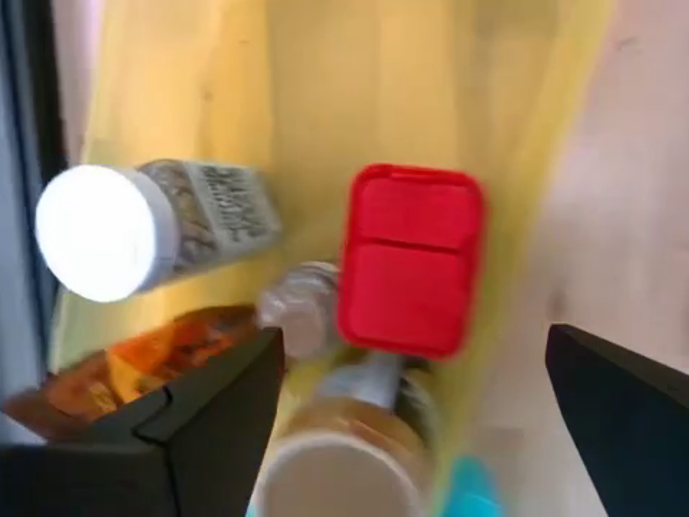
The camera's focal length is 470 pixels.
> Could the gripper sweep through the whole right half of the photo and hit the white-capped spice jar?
no
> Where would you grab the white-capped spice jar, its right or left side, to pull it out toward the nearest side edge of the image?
left
